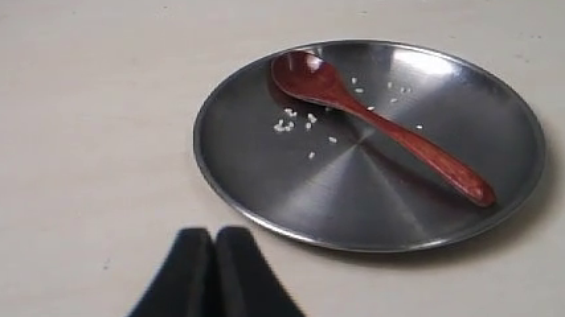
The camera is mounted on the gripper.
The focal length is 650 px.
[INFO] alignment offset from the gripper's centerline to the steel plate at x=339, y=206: Right by 2.8 in; down by 4.1 in
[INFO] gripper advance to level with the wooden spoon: 9.2 in
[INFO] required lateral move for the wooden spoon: Right
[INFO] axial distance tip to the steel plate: 8.3 in
